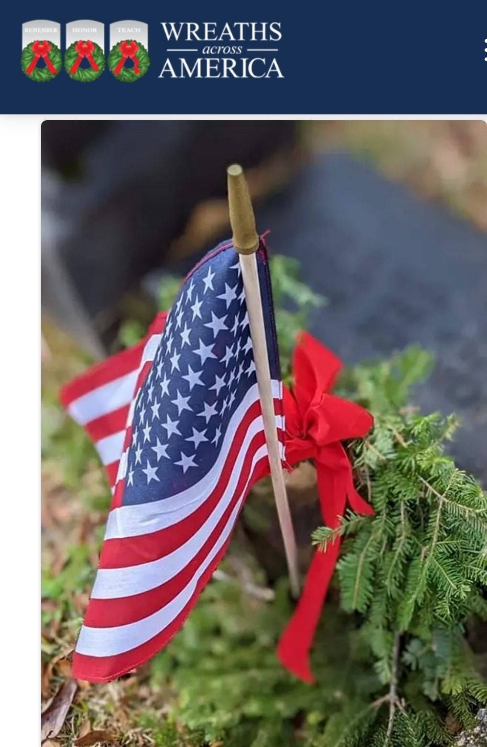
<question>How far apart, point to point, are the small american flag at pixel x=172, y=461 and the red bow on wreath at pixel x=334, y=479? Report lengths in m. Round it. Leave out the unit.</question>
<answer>0.13</answer>
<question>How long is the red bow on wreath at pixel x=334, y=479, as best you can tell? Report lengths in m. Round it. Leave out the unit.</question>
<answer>0.22</answer>
